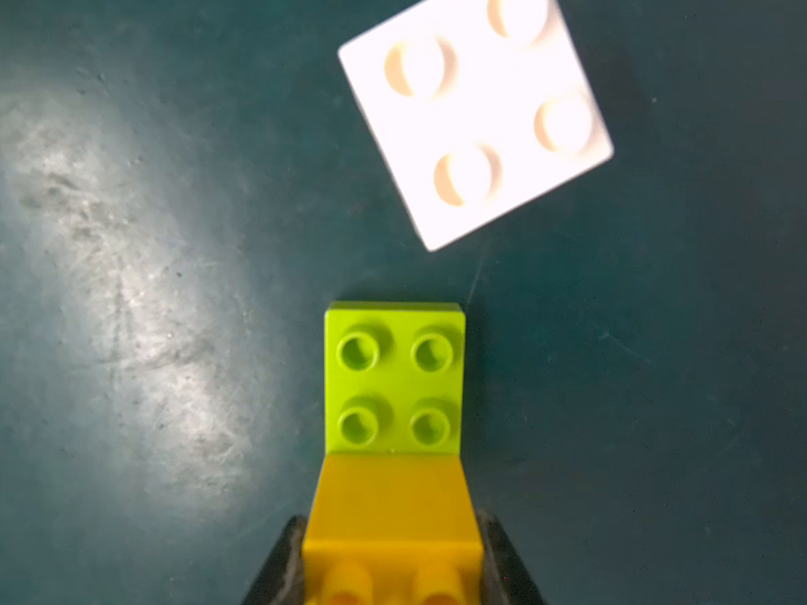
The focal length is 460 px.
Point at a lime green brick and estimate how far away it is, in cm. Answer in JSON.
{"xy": [393, 346], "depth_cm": 10.4}
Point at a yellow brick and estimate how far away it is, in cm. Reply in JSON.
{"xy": [393, 545], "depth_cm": 7.9}
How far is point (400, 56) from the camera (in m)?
0.077
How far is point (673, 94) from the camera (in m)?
0.109
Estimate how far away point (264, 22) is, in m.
0.105
